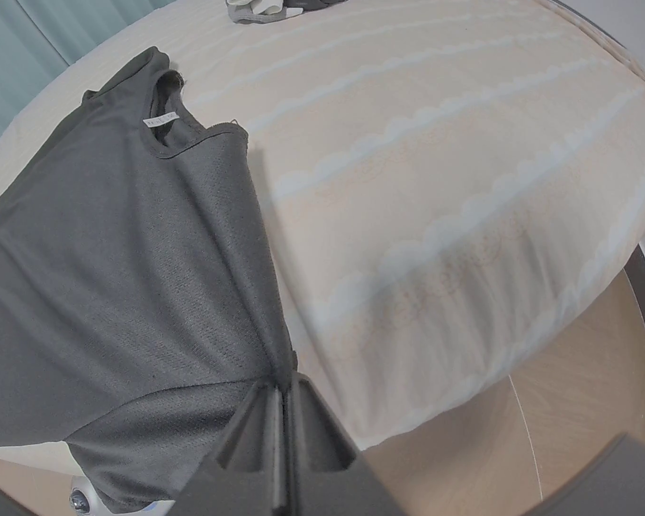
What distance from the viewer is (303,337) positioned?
116mm

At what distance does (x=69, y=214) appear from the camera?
0.494ft

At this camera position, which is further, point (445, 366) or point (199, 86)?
point (199, 86)

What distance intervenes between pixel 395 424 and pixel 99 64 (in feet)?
2.968

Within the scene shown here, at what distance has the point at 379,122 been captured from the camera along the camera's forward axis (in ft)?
0.536

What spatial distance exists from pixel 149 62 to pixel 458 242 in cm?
41.3

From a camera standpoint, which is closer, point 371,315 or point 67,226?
point 371,315

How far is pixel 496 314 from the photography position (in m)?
0.115

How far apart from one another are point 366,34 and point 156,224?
0.979 ft

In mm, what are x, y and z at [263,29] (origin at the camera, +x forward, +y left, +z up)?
(255, 68, 317)

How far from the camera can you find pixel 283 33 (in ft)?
0.790

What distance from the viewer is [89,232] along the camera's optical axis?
14.2 cm

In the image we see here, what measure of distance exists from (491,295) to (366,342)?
7.0 centimetres

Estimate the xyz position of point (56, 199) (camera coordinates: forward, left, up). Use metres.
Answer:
(0.159, 0.273, 0.061)

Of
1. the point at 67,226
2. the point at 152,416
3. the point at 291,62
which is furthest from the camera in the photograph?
the point at 291,62

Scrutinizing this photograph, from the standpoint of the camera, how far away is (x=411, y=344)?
0.113 m

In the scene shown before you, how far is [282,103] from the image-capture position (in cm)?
18.1

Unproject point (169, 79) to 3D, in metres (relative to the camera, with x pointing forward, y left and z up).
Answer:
(0.201, 0.163, 0.203)

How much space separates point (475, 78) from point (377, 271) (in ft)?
0.697

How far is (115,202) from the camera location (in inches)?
5.81

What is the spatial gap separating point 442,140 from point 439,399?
0.510 feet

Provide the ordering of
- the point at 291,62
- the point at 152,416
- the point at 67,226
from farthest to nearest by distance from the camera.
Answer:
the point at 291,62
the point at 67,226
the point at 152,416

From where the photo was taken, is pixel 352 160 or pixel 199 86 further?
pixel 199 86
